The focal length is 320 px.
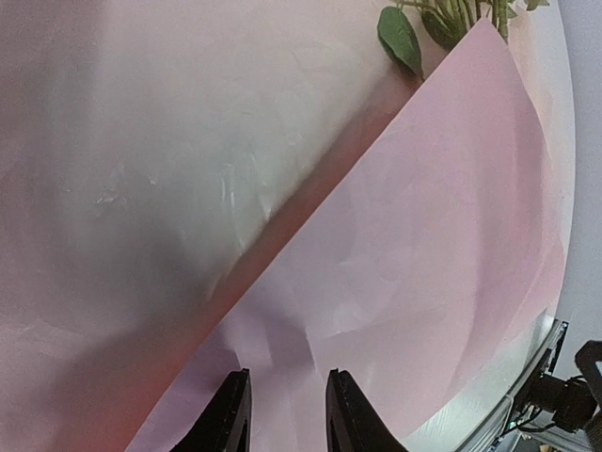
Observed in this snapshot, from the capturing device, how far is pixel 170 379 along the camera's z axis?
96mm

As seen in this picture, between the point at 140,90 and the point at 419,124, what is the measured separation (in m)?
0.118

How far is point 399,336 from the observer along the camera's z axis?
0.525 ft

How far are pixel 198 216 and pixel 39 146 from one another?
0.053 metres

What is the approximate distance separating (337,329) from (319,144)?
0.077 meters

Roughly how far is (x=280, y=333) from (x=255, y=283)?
24 millimetres

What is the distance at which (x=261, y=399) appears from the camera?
11.5cm

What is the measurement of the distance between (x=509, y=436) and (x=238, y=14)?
0.810 m

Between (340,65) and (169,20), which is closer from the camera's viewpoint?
(169,20)

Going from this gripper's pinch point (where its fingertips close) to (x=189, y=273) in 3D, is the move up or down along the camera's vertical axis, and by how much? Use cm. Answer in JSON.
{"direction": "up", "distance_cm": 3.5}

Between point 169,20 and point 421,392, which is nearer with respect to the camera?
point 169,20

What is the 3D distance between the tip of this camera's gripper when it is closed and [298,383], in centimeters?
3.6

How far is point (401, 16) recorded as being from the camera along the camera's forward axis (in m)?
0.132

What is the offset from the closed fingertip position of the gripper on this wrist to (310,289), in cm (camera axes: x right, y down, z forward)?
(0.6, -2.5, 2.6)

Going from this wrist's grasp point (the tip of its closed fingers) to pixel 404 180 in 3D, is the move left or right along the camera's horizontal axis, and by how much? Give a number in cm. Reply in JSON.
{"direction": "right", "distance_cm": 5.1}

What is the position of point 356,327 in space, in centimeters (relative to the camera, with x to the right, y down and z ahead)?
(2.9, 4.9, 13.9)

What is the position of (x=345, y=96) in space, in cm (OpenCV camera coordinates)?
(2.1, -4.9, 11.9)

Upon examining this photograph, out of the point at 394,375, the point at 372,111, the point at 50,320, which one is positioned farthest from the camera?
the point at 394,375

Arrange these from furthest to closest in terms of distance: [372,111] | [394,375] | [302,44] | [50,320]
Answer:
[394,375], [372,111], [302,44], [50,320]

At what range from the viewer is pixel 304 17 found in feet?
0.343

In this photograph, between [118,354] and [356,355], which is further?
[356,355]

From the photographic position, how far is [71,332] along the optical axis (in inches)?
3.05

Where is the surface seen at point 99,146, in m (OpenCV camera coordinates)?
(-0.054, -0.021, 0.077)

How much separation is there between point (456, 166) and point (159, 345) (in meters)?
0.168

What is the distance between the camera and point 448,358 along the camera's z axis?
20.6 cm

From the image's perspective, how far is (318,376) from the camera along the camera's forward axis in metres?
0.131

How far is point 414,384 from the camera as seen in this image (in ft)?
0.609
